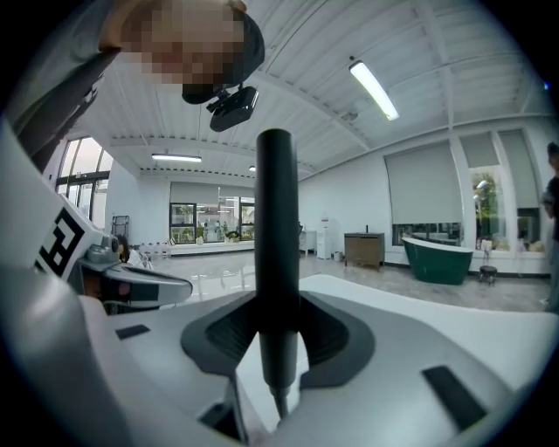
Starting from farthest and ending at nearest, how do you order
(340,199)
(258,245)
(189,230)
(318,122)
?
(189,230), (340,199), (318,122), (258,245)

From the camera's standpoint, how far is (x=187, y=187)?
4.066 metres

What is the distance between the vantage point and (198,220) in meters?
4.332

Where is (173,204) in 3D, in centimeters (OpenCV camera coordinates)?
(-372.9, -76.0, 383.3)

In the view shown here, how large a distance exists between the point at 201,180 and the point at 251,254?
127.32 inches

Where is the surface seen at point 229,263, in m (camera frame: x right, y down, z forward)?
(-1.395, 0.996, 3.390)

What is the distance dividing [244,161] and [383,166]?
3.752 meters

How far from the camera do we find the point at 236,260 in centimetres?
368.2

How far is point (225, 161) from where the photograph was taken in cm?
363.0

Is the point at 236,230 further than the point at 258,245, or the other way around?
the point at 236,230

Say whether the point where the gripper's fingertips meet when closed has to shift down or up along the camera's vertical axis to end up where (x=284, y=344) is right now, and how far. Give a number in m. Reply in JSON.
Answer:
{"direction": "down", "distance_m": 0.035}

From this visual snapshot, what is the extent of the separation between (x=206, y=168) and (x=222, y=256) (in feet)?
9.871

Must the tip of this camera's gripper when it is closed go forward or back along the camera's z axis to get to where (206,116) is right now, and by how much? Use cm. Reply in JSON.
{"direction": "forward", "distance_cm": 165.1}

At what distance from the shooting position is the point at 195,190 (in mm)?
4222

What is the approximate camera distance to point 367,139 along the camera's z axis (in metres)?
2.423

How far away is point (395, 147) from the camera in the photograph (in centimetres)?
220.8

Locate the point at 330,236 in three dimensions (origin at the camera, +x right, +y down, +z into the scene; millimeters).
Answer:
(1412, 273, 3613)

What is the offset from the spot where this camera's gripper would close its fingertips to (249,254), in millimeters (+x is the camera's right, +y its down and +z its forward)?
(-1073, 911, 4329)

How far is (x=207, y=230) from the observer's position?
4.503 m

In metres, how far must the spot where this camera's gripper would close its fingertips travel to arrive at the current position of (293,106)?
2.637

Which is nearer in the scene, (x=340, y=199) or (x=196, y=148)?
(x=196, y=148)

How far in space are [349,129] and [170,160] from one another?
462.4 centimetres

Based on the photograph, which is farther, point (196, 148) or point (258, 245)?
point (196, 148)

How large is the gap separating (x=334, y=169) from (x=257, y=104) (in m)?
2.812

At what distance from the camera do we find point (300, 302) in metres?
0.089

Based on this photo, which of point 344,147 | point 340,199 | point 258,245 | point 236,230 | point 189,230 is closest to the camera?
point 258,245

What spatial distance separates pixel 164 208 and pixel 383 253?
20.819ft
